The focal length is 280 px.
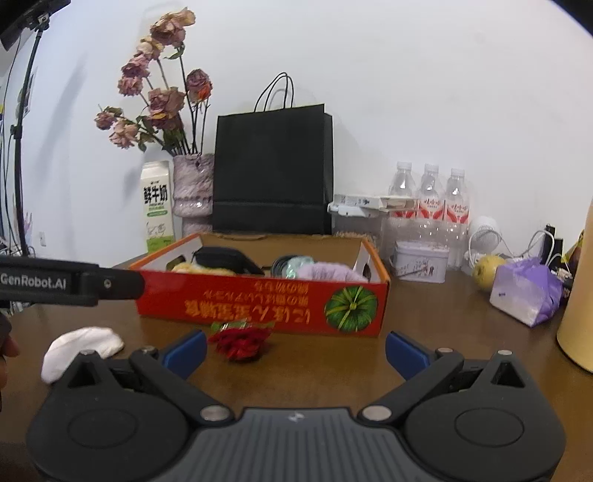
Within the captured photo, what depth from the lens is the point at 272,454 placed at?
0.04 meters

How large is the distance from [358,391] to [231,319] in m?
0.17

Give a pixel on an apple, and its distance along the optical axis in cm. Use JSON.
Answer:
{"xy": [489, 268], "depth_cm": 40.0}

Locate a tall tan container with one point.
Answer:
(580,296)

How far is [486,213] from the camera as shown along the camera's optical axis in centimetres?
52.5

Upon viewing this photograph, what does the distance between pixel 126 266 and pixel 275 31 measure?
698mm

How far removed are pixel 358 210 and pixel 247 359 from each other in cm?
34.6

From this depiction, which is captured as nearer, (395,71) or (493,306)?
(493,306)

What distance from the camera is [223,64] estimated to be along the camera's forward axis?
579mm

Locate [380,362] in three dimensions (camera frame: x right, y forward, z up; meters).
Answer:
(0.086, 0.264, -0.098)

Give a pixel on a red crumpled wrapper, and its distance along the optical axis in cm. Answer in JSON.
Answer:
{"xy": [241, 339], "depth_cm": 24.9}

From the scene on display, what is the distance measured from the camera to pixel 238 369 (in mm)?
252

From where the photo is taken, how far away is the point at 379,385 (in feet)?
0.76

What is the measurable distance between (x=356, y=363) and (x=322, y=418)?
8.93 inches

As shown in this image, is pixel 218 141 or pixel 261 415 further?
pixel 218 141

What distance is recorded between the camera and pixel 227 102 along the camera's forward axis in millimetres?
614

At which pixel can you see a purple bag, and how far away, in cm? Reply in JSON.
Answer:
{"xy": [526, 291], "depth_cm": 30.7}

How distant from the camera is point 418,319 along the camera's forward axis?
0.35 meters

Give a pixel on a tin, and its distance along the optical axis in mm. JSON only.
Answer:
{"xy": [420, 261], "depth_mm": 474}

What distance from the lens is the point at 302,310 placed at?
0.30 metres

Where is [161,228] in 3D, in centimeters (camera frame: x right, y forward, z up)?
(-32.7, 60.0, 9.3)

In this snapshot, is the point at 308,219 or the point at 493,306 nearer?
the point at 493,306
